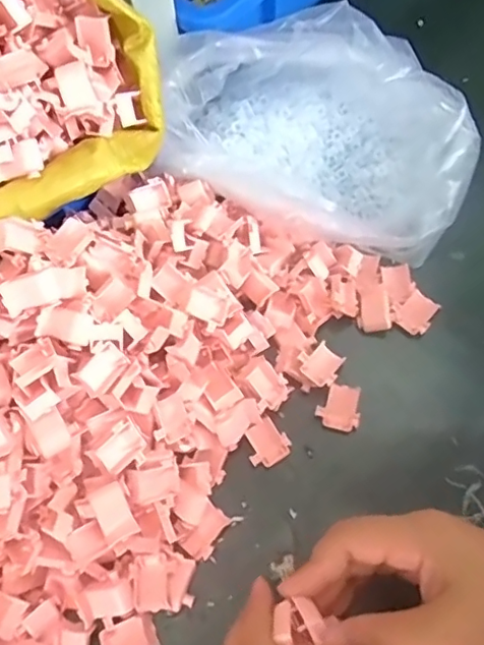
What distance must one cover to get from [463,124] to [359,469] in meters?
0.264

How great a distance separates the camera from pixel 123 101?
37.8 centimetres

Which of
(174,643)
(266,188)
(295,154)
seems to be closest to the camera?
(174,643)

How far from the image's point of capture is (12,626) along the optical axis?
331mm

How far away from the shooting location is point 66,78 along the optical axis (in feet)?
1.162

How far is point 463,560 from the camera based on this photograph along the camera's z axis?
278 millimetres

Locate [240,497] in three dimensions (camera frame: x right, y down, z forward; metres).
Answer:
(-0.001, 0.117, 0.384)

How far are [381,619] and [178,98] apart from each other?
0.377m

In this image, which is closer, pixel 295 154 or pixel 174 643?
pixel 174 643

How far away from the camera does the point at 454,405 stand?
0.404 metres

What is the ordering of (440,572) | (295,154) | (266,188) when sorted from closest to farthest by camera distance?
(440,572), (266,188), (295,154)

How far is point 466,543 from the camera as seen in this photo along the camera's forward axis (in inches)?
11.13

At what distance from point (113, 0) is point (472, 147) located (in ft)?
0.889

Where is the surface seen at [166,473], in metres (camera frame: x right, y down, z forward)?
(-0.048, 0.096, 0.365)

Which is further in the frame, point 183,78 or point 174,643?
point 183,78

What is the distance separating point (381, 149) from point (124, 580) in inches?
14.69

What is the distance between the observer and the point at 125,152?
0.384 metres

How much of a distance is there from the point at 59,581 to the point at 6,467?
86 millimetres

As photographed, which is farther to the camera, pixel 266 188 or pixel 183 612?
pixel 266 188

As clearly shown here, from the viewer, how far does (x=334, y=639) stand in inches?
11.08

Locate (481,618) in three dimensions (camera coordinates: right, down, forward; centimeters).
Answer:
(11.1, 13.7, 27.0)

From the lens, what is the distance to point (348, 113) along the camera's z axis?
483 mm

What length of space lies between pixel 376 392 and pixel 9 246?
0.871ft
